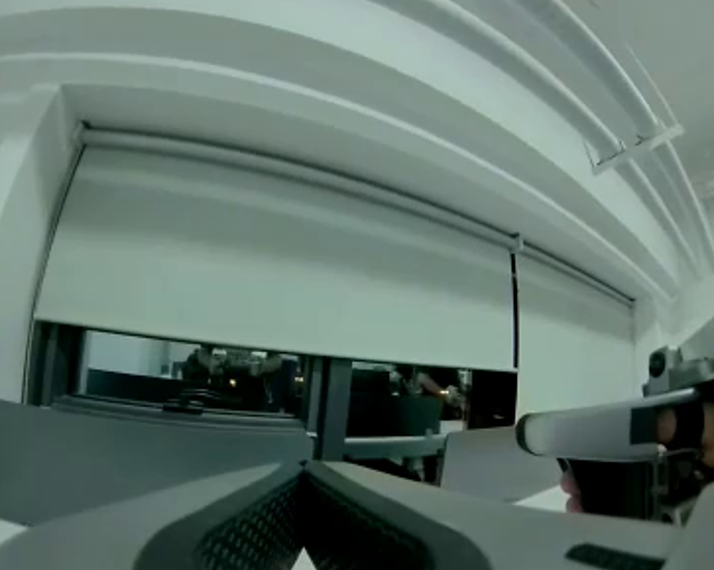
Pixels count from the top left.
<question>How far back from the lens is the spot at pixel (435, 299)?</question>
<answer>109.5 centimetres</answer>
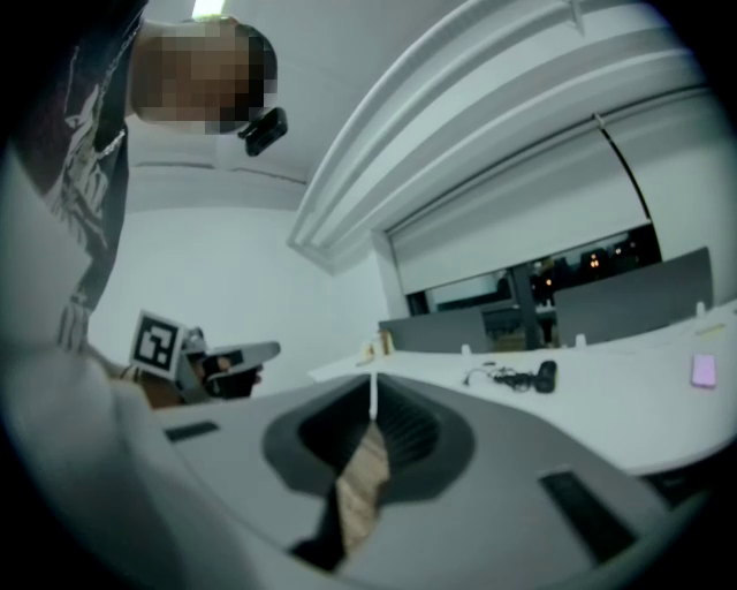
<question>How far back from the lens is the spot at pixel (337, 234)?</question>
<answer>183.8 centimetres</answer>
